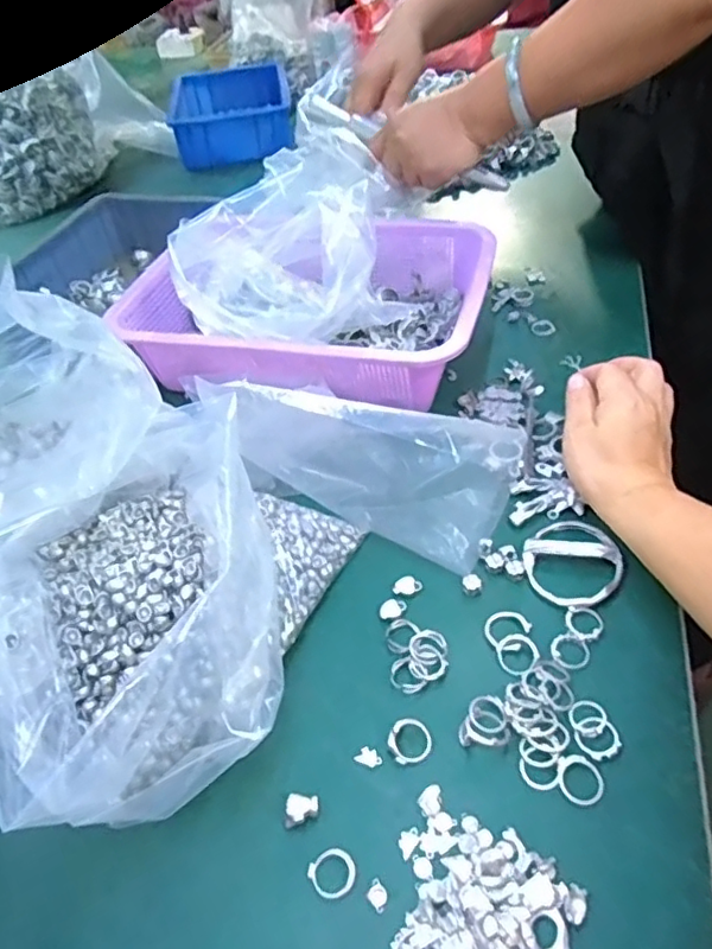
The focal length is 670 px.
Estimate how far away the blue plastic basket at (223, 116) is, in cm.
107.1
